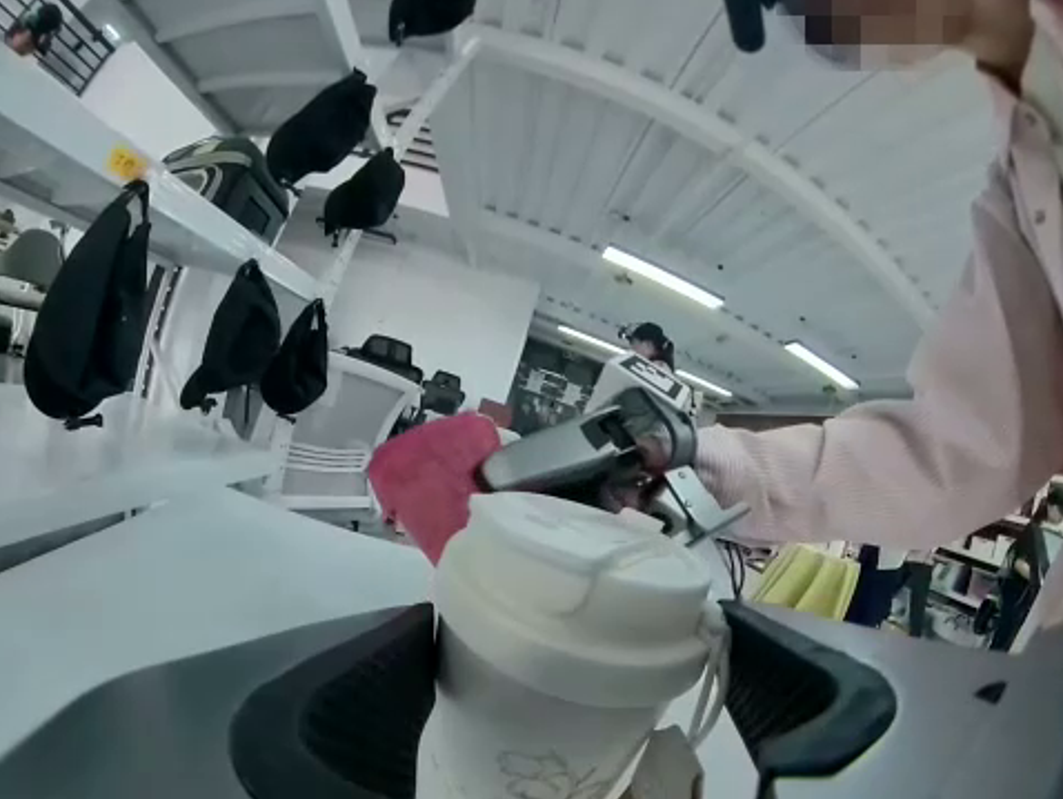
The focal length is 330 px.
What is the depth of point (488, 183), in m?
2.715
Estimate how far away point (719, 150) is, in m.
1.472
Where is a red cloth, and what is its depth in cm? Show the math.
Position in the image: (423, 472)
Edges: (396, 520), (474, 415)
Size in the image = sqrt((474 - 396)^2 + (520 - 415)^2) = 131 px
Real size: about 6.7 cm
Depth = focal length * real size / size in the image = 330 * 6.7 / 131 = 16.9 cm
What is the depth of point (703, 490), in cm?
21.9
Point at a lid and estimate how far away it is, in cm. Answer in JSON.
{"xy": [577, 599], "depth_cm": 7.6}
